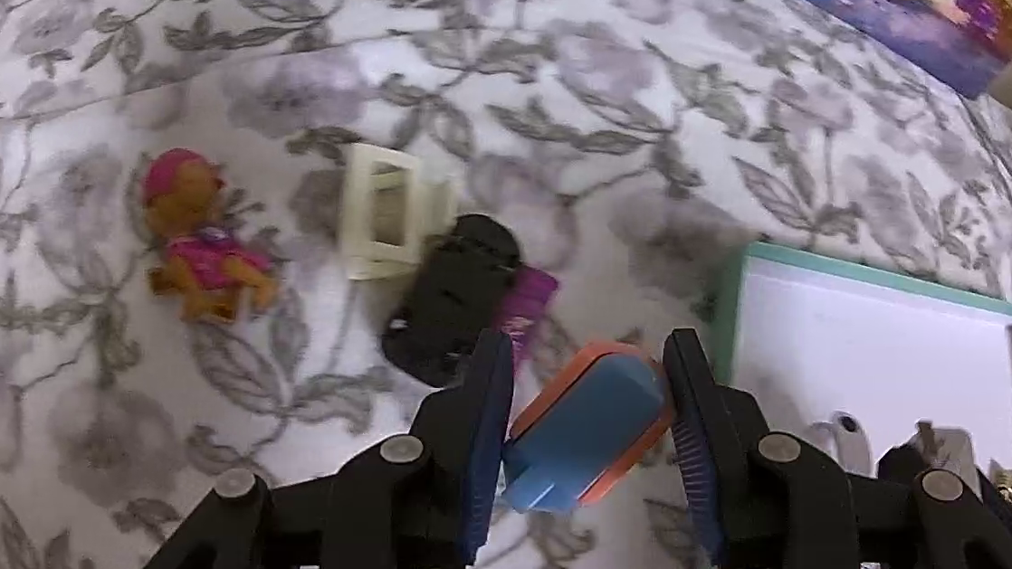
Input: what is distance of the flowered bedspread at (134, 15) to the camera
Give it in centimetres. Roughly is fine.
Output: ~24 centimetres.
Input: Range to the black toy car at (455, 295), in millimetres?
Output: ~214 millimetres.
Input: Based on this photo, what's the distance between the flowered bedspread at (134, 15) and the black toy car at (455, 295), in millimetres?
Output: ~270 millimetres.
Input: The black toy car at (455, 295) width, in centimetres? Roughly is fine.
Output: ~4 centimetres.
